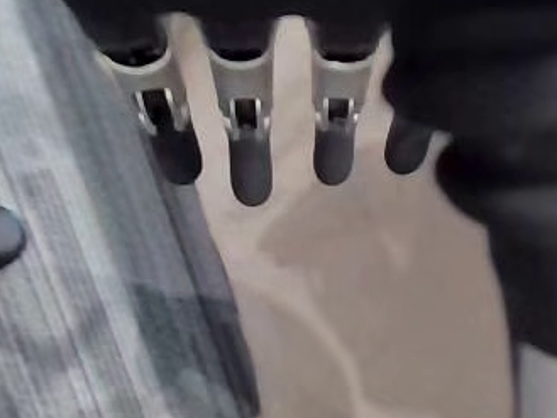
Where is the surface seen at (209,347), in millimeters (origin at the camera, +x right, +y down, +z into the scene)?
(-85, 171, 619)

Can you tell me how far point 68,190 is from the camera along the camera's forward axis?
571 millimetres

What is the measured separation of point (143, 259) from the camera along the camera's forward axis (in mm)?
595

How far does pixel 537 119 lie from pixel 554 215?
11 mm

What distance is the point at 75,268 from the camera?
1.848ft

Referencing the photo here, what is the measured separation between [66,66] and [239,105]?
19.17 inches

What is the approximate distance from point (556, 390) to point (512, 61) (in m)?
0.043

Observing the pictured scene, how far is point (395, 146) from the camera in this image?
6.02 inches

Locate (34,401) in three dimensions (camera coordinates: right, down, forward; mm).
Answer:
(-254, 202, 529)

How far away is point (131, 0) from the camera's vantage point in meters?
0.083

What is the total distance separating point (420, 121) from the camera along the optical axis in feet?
0.222

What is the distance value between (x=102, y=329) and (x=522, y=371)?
22.01 inches

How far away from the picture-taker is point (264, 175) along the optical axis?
19.1cm

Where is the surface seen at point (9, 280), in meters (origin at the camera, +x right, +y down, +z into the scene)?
(-0.274, 0.074, 0.534)

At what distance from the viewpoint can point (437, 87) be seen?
0.062 metres

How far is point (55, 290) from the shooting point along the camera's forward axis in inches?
21.72
